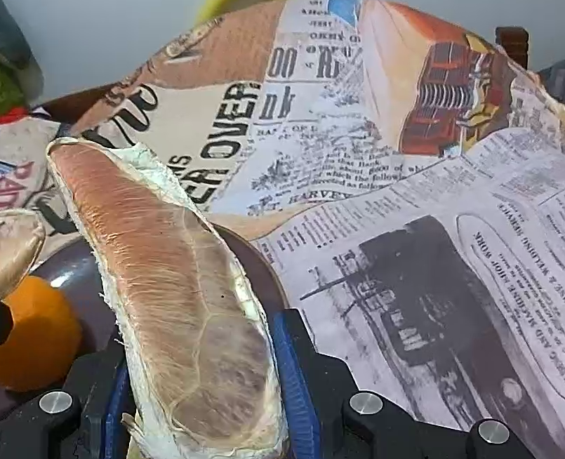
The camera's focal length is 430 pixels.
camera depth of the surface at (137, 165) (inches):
4.8
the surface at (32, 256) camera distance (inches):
5.5
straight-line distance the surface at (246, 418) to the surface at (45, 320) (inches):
6.1
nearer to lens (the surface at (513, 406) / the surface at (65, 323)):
surface at (513, 406)
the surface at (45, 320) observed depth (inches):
7.7
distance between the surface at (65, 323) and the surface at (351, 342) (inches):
5.8
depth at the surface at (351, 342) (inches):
8.2
